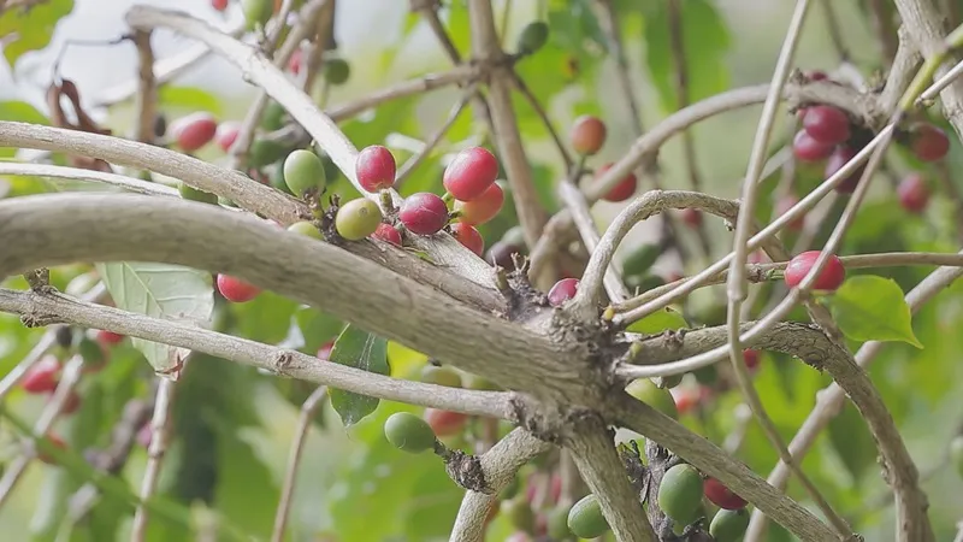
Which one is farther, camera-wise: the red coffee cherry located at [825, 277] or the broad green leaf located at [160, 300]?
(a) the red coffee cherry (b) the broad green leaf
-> b
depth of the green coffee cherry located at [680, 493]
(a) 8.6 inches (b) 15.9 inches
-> b
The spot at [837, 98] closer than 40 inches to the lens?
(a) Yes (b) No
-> a
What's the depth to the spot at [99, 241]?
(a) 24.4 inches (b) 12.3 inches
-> b
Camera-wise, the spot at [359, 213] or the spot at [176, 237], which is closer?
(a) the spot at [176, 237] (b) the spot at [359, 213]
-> a
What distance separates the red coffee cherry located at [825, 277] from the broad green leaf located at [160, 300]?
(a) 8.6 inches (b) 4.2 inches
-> a
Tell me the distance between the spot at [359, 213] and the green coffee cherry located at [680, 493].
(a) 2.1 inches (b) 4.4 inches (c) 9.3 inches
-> b
